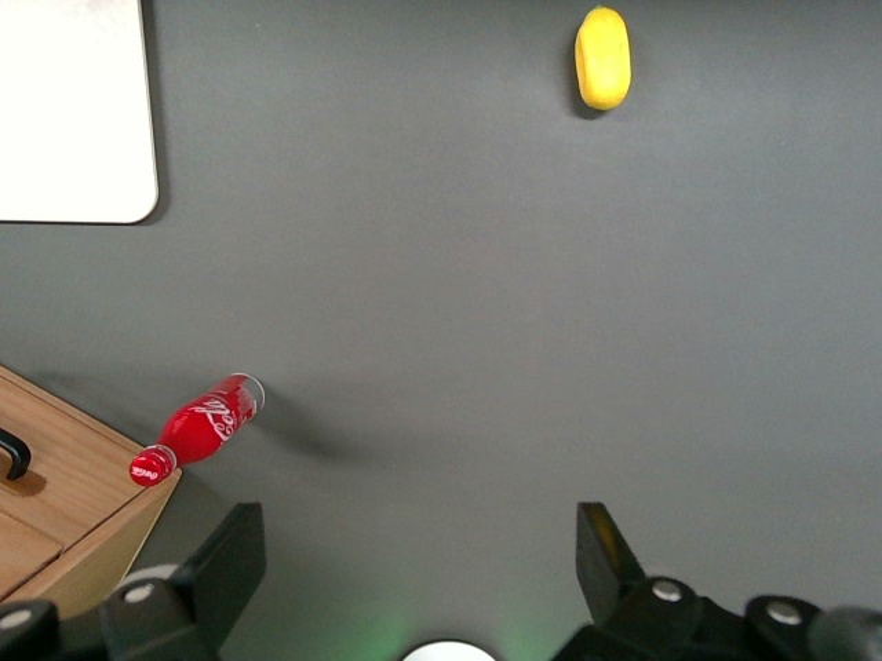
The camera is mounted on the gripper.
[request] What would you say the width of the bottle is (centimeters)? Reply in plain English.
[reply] In reality, the bottle is 5.0 cm wide.
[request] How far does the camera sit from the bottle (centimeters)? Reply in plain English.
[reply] The bottle is at a depth of 47.3 cm.
